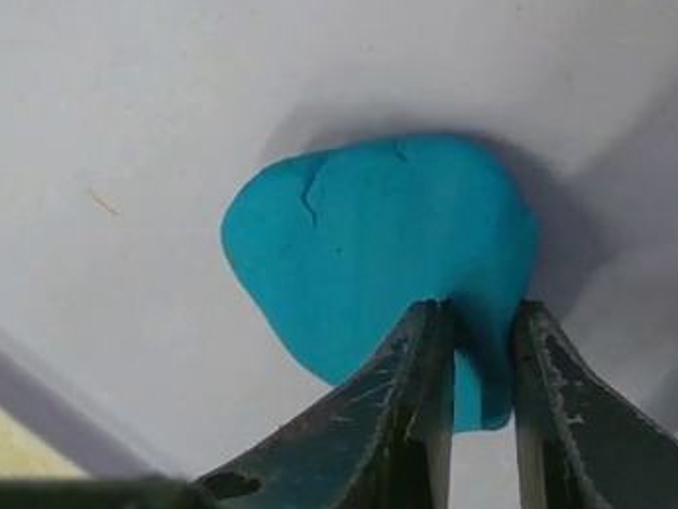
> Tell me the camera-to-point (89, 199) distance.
Roughly 21.8 cm
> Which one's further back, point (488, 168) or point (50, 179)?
Point (50, 179)
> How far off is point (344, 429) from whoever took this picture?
Roughly 9.2 cm
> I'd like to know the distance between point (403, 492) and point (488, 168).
Roughly 7.7 cm
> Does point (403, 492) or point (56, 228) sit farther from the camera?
Point (56, 228)
